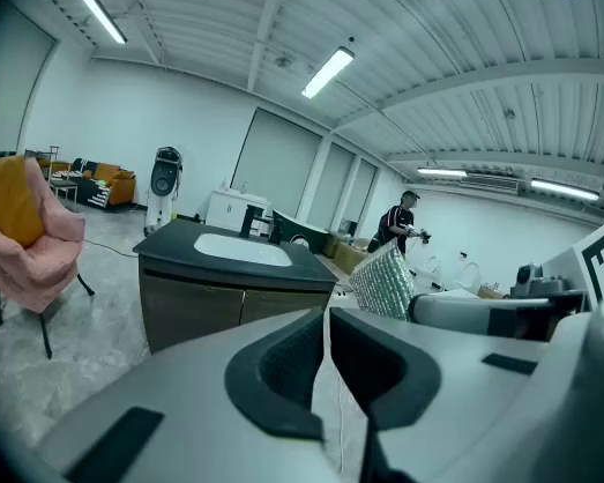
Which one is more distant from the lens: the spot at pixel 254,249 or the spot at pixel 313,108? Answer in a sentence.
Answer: The spot at pixel 313,108 lies farther out.
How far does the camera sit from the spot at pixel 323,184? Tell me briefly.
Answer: 385 centimeters from the camera.
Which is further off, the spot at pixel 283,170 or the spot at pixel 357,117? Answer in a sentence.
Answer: I think the spot at pixel 283,170.
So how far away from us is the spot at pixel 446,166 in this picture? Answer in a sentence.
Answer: The spot at pixel 446,166 sits about 292 centimeters away.
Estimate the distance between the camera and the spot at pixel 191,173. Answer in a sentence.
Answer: That's 285 centimeters.
